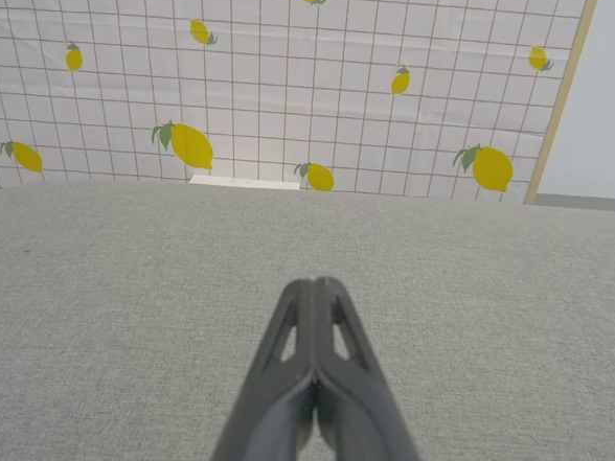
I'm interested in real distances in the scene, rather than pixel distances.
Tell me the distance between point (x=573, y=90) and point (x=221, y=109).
Around 72.9 cm.
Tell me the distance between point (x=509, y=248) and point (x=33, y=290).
Around 36.0 cm.
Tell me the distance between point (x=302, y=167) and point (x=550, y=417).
Around 80.3 cm.
